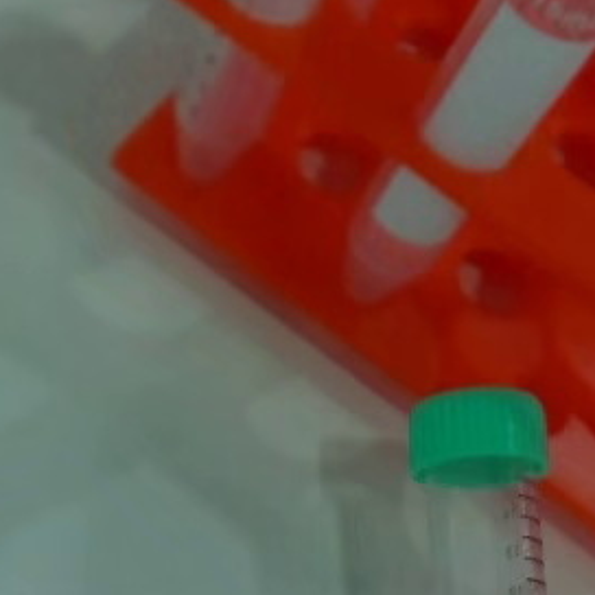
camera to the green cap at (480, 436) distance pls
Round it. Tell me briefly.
Along the camera's viewing axis, the green cap at (480, 436) is 20 cm out.

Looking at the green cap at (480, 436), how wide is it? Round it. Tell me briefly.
From the image, the width of the green cap at (480, 436) is estimated at 2 cm.

